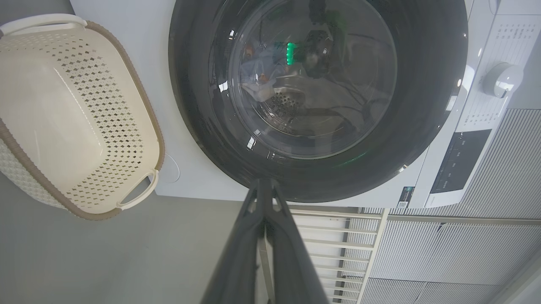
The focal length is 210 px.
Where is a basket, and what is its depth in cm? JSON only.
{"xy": [81, 142], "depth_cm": 40.8}
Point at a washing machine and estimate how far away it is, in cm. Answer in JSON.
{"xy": [339, 96], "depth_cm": 36.7}
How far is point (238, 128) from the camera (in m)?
0.41
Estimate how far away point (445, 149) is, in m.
0.38
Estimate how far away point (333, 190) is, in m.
0.41
